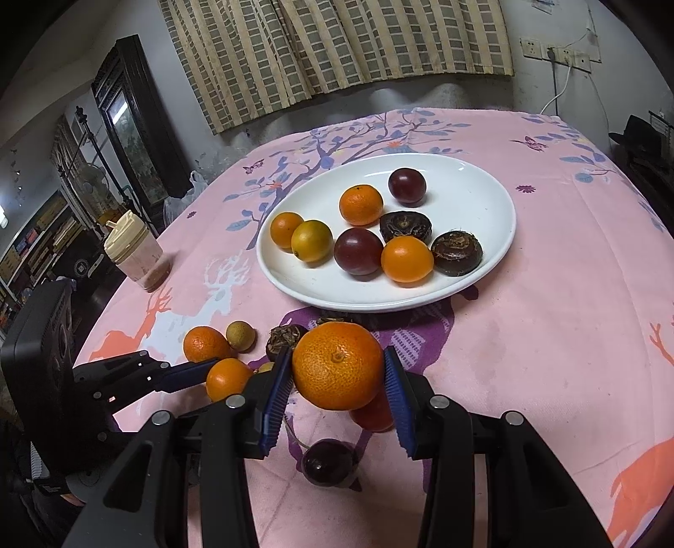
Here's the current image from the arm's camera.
How far does the white oval plate at (497, 202) lie from the point of view of this shot in centimeters? Digits only.
20.9

Which is farther out, pixel (446, 251) or the lidded jar at (135, 257)?
lidded jar at (135, 257)

Pixel (246, 195): more than 30cm from the lens or not?
yes

Length of the straight line joining the lidded jar at (135, 257) and the white oval plate at (497, 202) in centimeters? Digits only.
47.4

Depth of pixel (144, 279) from the viewer in centimeters? Digits only.
33.1

